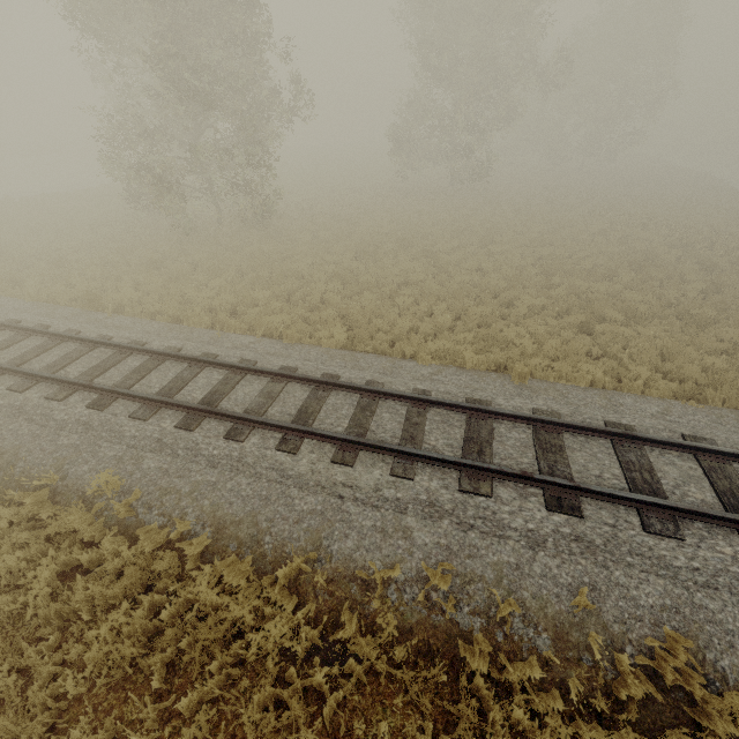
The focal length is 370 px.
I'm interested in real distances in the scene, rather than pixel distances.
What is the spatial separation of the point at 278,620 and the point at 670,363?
36.7ft

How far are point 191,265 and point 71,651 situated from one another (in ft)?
46.8

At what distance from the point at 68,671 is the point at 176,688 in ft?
4.19

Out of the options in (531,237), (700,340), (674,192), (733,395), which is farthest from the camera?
(674,192)

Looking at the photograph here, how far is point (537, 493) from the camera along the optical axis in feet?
20.1

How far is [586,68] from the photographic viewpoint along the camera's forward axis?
3375cm

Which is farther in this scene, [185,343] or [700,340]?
[700,340]

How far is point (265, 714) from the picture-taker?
427 cm

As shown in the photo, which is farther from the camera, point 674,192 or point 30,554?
point 674,192

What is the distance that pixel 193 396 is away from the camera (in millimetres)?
8062

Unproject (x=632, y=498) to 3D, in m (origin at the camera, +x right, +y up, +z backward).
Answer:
(4.14, -2.03, -5.82)

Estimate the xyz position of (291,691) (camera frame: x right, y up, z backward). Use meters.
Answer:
(-0.93, -3.82, -4.39)

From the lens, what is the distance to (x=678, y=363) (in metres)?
10.0

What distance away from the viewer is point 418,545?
5539 mm

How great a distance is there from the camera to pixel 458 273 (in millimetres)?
15258

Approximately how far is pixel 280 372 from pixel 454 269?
9.94 metres

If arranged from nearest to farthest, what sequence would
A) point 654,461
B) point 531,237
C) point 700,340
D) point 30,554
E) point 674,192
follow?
point 30,554 < point 654,461 < point 700,340 < point 531,237 < point 674,192

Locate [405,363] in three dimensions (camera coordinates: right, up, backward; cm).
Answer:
(94, 16, -950)

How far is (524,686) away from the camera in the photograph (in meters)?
4.59

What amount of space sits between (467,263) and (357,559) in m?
13.3

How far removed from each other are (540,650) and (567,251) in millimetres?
17795

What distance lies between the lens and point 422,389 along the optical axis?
27.1 ft

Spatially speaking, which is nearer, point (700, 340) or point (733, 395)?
point (733, 395)
